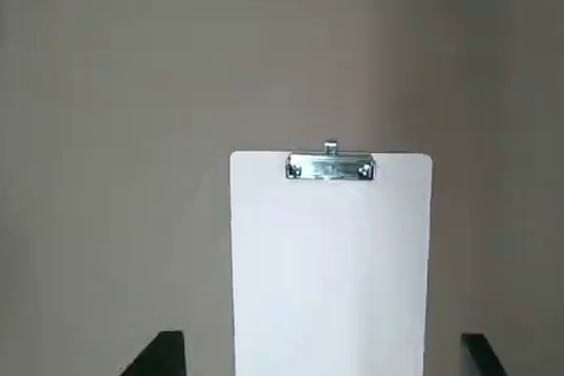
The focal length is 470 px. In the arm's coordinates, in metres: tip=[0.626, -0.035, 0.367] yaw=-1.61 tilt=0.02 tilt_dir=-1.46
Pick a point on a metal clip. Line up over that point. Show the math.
Metal clip: pixel (330, 164)
Where the gripper would land: (343, 193)
Gap right in the image ≈ -0.013 m
Gap up in the image ≈ 0.032 m
Image right, in the arm's axes = (cos(yaw), sin(yaw)) = (cos(-1.61), sin(-1.61)) = (-0.039, -0.999)
Image up, in the arm's axes = (-sin(yaw), cos(yaw)) = (0.999, -0.039)
Move = gap right × image right + gap up × image up = -0.013 × (-0.039, -0.999) + 0.032 × (0.999, -0.039) = (0.032, 0.012) m
Target = tip + move = (0.626, -0.035) + (0.032, 0.012) = (0.658, -0.023) m
Distance to move = √(0.032² + 0.012²) = 0.034 m
Lined up already (within 0.02 m)? 0.034 ≥ 0.02, so no
